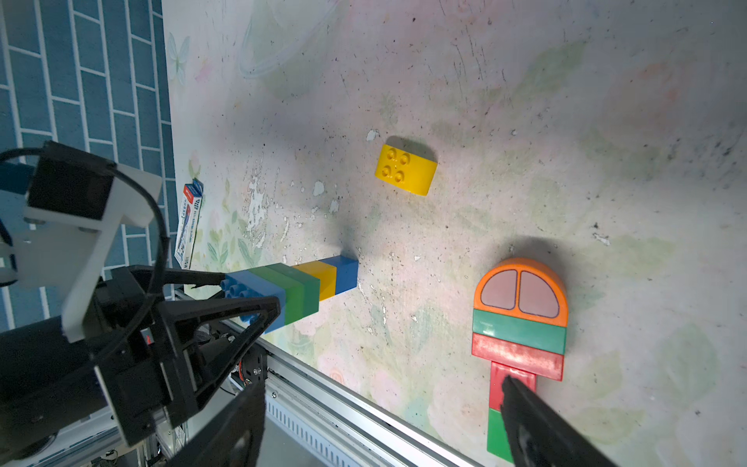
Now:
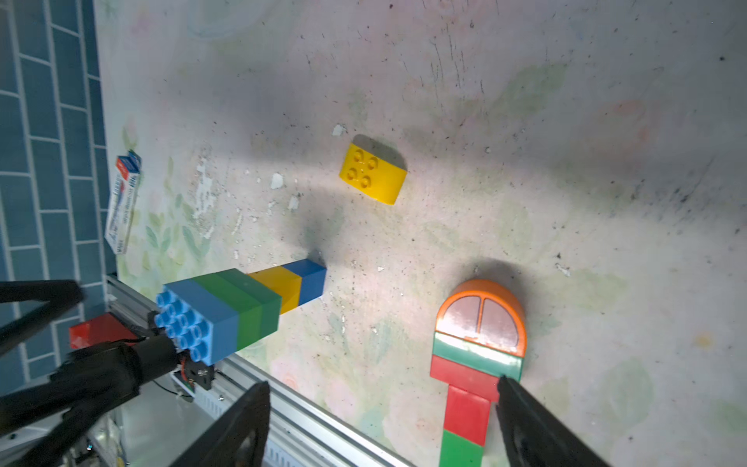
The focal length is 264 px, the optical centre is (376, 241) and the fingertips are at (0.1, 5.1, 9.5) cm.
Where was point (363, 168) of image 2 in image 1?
[396, 165]
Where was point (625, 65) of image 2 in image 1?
[646, 32]
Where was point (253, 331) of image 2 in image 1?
[298, 309]
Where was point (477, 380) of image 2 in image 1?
[519, 354]
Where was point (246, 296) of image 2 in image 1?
[290, 280]
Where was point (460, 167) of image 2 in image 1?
[487, 152]
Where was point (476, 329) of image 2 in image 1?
[514, 302]
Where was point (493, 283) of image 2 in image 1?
[529, 259]
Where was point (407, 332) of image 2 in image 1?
[446, 317]
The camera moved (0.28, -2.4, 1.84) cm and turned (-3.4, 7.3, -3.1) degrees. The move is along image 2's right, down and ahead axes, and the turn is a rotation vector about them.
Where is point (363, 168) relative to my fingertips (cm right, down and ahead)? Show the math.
Same point in image 1: (396, 165)
Lens distortion: small
Without the rotation = (396, 165) rotated by (3.4, -7.3, 3.1) degrees = (367, 148)
Shift in y = 148 - 168 = -20 px
Pixels from centre = 148 - 241 = -93 px
Depth = (focal length * move down - pixels from centre * move ahead) / shift = (264 * (-2.4) - (-93) * 1.84) / (-20) = (-633.6 - (-171.12)) / (-20) = -462.48 / (-20) = 23.1 cm
Right of the camera ~ -1.1 cm
Down from the camera ~ -5.9 cm
From the fingertips = (right, down, depth) - fingertips = (-1.1, -5.9, 23.1) - (0.1, 5.1, 9.5) = (-1.2, -11.0, 13.6) cm
Between the fingers? no
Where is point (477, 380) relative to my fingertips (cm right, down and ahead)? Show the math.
Same point in image 1: (519, 354)
Lens distortion: small
Without the rotation = (519, 354) rotated by (3.4, -7.3, 3.1) degrees = (470, 336)
Shift in y = 336 - 380 = -44 px
Pixels from centre = 336 - 241 = 95 px
Depth = (focal length * move down - pixels from centre * move ahead) / shift = (264 * (-2.4) - 95 * 1.84) / (-44) = (-633.6 - 174.8) / (-44) = -808.4 / (-44) = 18.4 cm
Right of the camera ~ 7.0 cm
Down from the camera ~ 9.0 cm
From the fingertips = (right, down, depth) - fingertips = (7.0, 9.0, 18.4) - (0.1, 5.1, 9.5) = (6.9, 3.9, 8.9) cm
Between the fingers? no
